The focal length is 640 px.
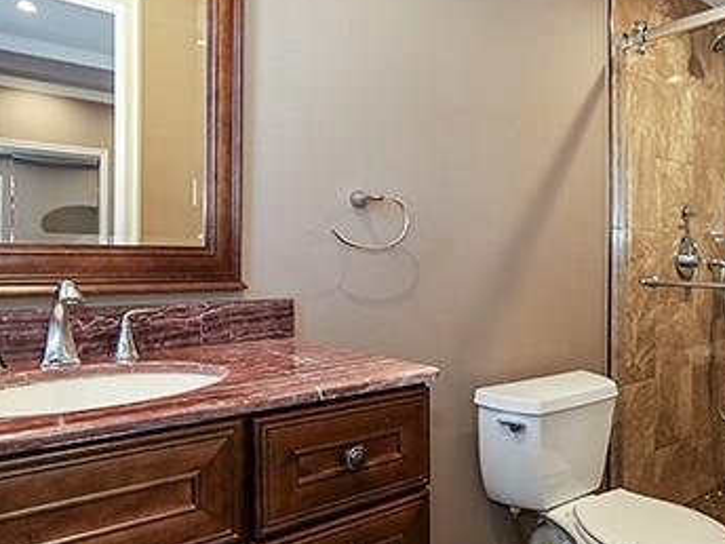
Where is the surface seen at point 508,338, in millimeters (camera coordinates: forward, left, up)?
(2078, -490, -221)

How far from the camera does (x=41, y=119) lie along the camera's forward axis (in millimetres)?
1423

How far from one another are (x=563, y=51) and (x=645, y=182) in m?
0.64

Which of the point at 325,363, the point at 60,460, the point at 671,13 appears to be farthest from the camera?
the point at 671,13

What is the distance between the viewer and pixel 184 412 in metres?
0.93

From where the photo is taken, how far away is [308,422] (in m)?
1.05

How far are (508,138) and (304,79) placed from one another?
0.75 metres

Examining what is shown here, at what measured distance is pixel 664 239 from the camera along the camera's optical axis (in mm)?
2517

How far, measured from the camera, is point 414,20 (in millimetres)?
1835

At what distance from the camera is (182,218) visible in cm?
153

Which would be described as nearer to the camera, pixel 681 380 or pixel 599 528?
pixel 599 528

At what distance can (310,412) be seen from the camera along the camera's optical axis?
1059 millimetres

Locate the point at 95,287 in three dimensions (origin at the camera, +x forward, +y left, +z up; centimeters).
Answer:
(142, 54, -3)

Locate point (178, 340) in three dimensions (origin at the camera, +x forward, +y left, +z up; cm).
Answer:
(149, 40, -15)

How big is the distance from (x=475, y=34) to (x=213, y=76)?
2.87 feet

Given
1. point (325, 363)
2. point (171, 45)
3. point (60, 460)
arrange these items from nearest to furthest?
point (60, 460)
point (325, 363)
point (171, 45)

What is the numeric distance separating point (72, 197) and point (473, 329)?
1148 mm

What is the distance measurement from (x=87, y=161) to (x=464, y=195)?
40.3 inches

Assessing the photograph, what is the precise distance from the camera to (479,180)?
78.4 inches

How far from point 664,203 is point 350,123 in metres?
1.51

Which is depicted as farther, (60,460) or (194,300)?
(194,300)

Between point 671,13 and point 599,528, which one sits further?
point 671,13

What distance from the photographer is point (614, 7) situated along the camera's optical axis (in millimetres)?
2337
